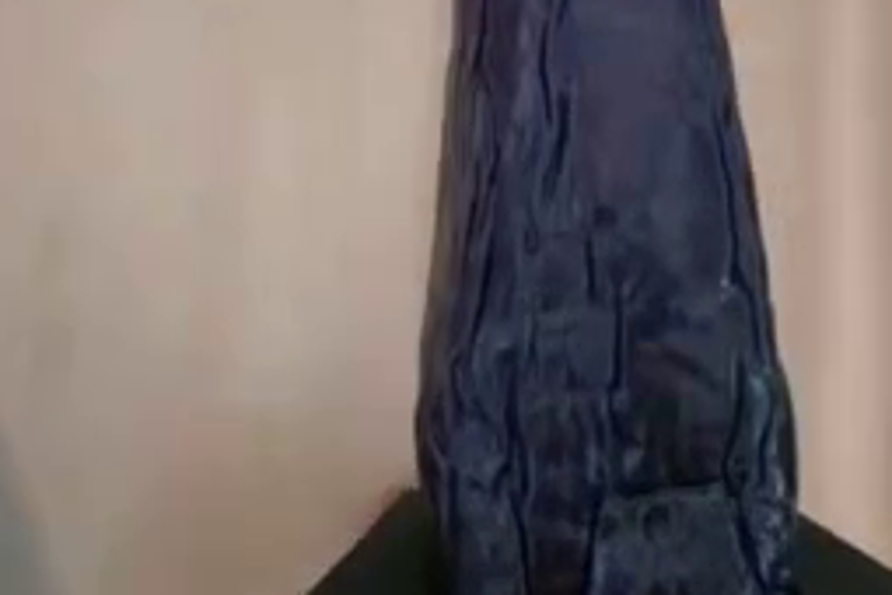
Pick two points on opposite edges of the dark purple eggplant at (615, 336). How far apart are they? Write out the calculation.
Actual size ≈ 2.5 cm
Edge pixels: (425, 336), (774, 336)
Apparent size = 774 - 425 = 349 px
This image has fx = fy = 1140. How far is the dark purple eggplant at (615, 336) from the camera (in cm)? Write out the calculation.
Depth = focal length · actual size / apparent size = 1140 · 2.5 / 349 = 8.2 cm
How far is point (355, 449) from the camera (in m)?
0.221
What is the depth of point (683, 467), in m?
0.077
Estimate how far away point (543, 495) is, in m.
0.077
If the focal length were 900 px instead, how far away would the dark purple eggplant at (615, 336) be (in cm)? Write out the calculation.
Depth = focal length · actual size / apparent size = 900 · 2.5 / 349 = 6.4 cm
